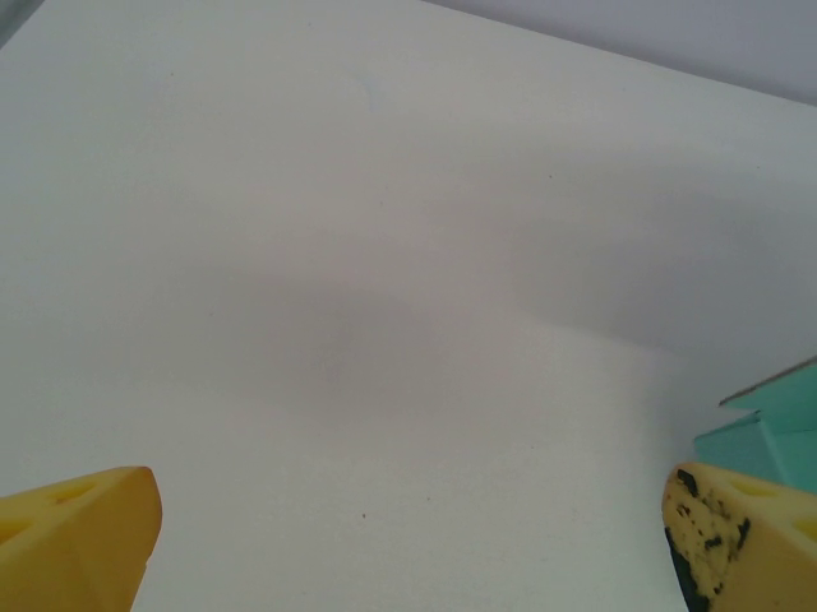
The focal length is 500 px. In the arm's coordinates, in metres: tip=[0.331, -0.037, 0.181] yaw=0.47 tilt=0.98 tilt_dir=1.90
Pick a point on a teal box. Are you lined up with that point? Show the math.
Teal box: pixel (756, 446)
Going straight down, the gripper lands at: (343, 546)
Error right in the image ≈ 0.201 m
Error up in the image ≈ 0.046 m
Image right, in the arm's axes = (cos(yaw), sin(yaw)) = (cos(0.47), sin(0.47)) = (0.892, 0.453)
Image up, in the arm's axes = (-sin(yaw), cos(yaw)) = (-0.453, 0.892)
Move = error right × image right + error up × image up = 0.201 × (0.892, 0.453) + 0.046 × (-0.453, 0.892) = (0.158, 0.132) m
Target = tip + move = (0.331, -0.037) + (0.158, 0.132) = (0.489, 0.095) m
Length of the move = √(0.158² + 0.132²) = 0.206 m
Lined up (within 0.02 m)? 0.206 ≥ 0.02, so no
